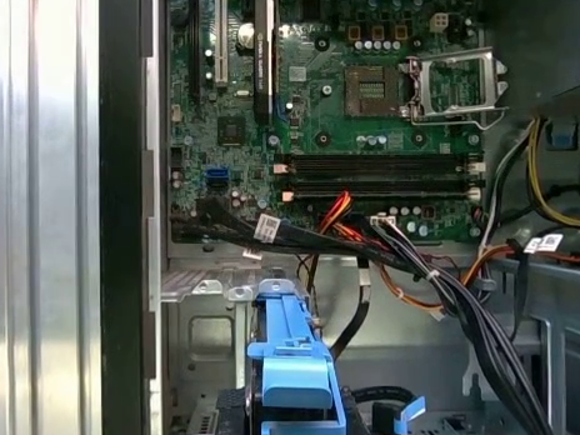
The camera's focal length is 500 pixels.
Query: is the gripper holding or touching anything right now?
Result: i can't clearly make out a gripper here, so i can't tell that it's holding or touching anything.
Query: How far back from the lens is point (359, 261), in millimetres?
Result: Estimated at 345 millimeters.
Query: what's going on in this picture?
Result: it's a view into an open desktop computer case, with a green circuit board at the top, bundles of cables across the middle and a blue plastic part at the bottom.
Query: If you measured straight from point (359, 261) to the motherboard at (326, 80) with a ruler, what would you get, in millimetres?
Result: Just about 145 millimeters.
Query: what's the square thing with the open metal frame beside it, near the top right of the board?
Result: a cpu socket
